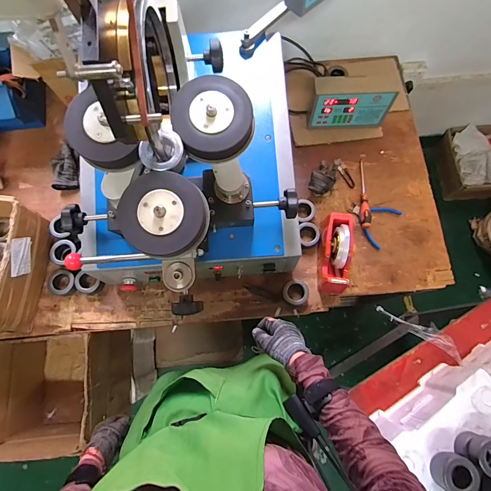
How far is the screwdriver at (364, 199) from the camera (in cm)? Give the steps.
Edges: (362, 160), (362, 227)
Physical size across the line of sight ≈ 19.7 cm
Size in pixels = 227 - 160 = 67 px
Focal length ≈ 320 px
Depth = focal length · physical size / size in pixels = 320 · 19.7 / 67 = 94.1 cm
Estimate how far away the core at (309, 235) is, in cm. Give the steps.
Edges: (309, 222), (309, 248)
Physical size across the line of sight ≈ 7.4 cm
Size in pixels = 248 - 222 = 26 px
Depth = focal length · physical size / size in pixels = 320 · 7.4 / 26 = 91.1 cm
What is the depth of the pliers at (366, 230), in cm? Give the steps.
Edges: (349, 210), (402, 213)
Physical size across the line of sight ≈ 15.1 cm
Size in pixels = √((402 - 349)² + (213 - 210)²) = 53 px
Depth = focal length · physical size / size in pixels = 320 · 15.1 / 53 = 91.2 cm
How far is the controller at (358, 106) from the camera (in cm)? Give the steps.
Edges: (312, 101), (395, 100)
Physical size across the line of sight ≈ 24.0 cm
Size in pixels = √((395 - 312)² + (101 - 100)²) = 83 px
Depth = focal length · physical size / size in pixels = 320 · 24.0 / 83 = 92.5 cm
